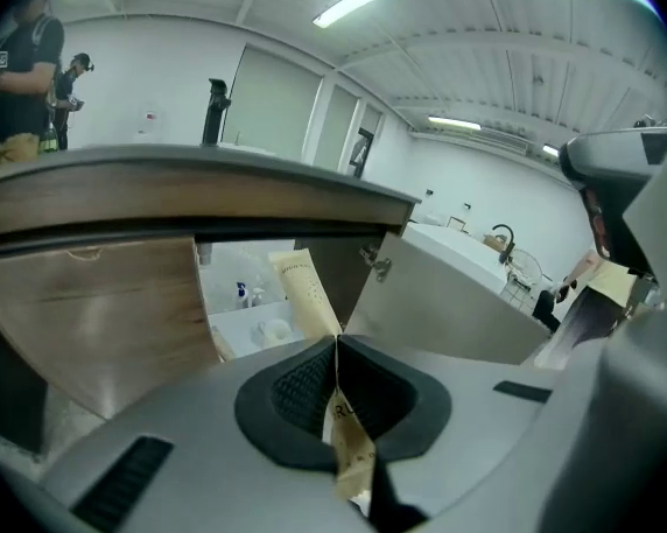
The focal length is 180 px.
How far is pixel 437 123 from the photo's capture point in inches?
128.63

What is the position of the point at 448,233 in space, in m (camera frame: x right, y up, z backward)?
(1.031, 0.278, -1.400)

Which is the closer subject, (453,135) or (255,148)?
(255,148)

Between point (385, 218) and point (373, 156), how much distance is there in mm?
4578

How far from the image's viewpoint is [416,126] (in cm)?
375.1

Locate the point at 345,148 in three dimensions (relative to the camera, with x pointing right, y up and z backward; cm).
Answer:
(28.2, 263.0, -343.3)

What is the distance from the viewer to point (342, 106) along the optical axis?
2.80 metres

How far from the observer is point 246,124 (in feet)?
7.01

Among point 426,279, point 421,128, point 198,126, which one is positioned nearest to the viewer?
point 426,279

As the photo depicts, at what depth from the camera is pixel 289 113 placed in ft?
7.92

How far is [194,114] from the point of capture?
5.064 ft

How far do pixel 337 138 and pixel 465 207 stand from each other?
11.636ft

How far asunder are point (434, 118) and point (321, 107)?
2.37 m

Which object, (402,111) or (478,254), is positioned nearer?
(478,254)

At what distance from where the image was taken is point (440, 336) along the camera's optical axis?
0.33 meters

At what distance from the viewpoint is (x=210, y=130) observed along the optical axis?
0.33 meters

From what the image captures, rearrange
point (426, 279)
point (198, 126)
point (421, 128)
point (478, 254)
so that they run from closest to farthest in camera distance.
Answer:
point (426, 279)
point (478, 254)
point (198, 126)
point (421, 128)

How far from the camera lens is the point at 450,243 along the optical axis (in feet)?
3.42

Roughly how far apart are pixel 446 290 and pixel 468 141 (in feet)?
16.09

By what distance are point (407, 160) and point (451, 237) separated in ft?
15.00

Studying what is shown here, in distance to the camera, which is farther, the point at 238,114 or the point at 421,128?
the point at 421,128

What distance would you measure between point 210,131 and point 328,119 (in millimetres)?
3592

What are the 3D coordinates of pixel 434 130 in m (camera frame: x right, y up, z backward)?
(2.847, 3.744, -3.675)
